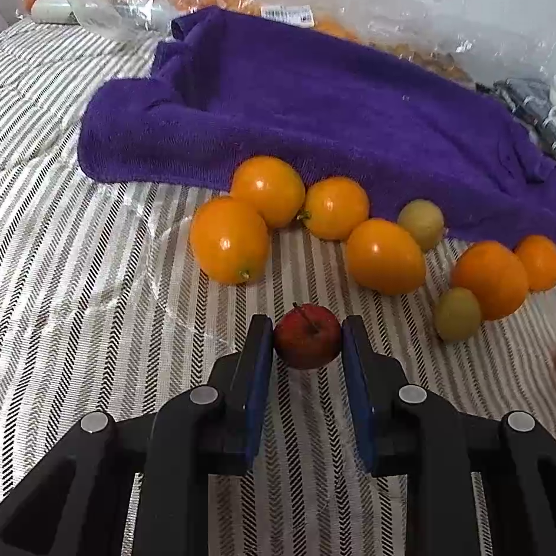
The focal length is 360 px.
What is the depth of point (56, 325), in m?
0.109
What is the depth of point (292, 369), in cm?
13.1
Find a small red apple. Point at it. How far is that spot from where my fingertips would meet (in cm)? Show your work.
Where the fingertips would meet: pixel (307, 327), depth ≈ 13.1 cm
Small red apple: pixel (306, 334), depth ≈ 11.1 cm
Forward = object depth - fingertip depth = 11.1 - 13.1 = -2.0 cm
Right of the fingertips ≈ 0.0 cm
Down from the fingertips ≈ -0.3 cm
Total distance = sqrt(forward^2 + right^2 + down^2) = sqrt((-2.0)^2 + 0.0^2 + (-0.3)^2) = 2.0 cm
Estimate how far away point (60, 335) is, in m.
0.108
